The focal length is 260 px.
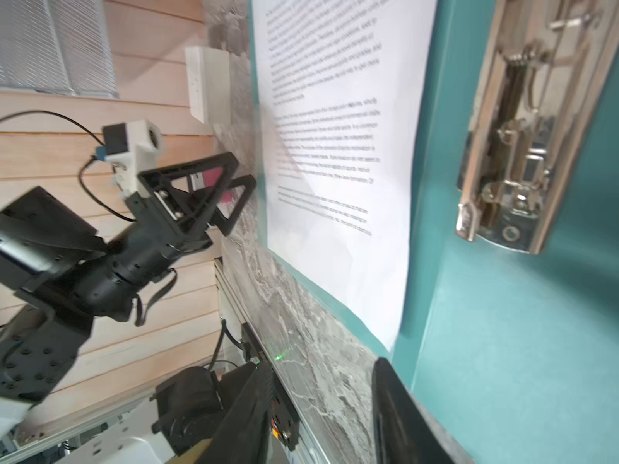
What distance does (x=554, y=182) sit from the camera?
8.9cm

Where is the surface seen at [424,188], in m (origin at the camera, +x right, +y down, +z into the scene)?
(0.060, -0.021, 0.134)

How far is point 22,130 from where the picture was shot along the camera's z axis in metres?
0.412

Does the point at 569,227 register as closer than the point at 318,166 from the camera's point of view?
Yes

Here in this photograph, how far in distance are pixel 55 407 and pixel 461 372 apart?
32.24 inches

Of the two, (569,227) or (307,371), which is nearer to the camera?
(569,227)

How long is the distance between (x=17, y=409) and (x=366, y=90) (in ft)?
1.253

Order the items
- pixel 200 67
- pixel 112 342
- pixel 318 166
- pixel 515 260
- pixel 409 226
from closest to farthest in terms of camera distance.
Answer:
pixel 515 260 < pixel 409 226 < pixel 318 166 < pixel 200 67 < pixel 112 342

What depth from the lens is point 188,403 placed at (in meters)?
0.330

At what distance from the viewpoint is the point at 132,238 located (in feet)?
0.827

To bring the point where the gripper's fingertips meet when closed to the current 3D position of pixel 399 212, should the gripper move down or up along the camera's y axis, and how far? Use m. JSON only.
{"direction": "up", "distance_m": 0.060}

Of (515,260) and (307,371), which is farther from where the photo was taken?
(307,371)

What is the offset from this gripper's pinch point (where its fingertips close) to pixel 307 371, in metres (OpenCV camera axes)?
(-0.004, 0.101, 0.205)

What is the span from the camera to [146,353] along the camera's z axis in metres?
0.645

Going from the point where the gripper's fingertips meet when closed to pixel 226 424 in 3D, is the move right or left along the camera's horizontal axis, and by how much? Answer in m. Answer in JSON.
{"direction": "left", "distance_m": 0.023}

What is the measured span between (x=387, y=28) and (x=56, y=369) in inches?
14.63

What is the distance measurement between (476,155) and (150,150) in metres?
0.287

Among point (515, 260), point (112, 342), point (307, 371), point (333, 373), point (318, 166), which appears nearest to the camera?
point (515, 260)

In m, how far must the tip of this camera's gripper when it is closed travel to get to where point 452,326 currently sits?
0.083

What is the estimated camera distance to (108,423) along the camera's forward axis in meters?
0.621

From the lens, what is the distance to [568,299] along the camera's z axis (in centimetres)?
9.2

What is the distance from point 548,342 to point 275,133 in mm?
249

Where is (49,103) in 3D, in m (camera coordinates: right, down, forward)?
(-0.411, -0.192, 0.418)

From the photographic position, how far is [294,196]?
25.4 cm

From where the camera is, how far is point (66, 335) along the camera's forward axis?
24.2cm

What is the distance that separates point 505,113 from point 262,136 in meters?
0.243

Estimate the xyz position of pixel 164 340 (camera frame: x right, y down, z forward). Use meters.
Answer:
(-0.359, 0.251, 0.660)
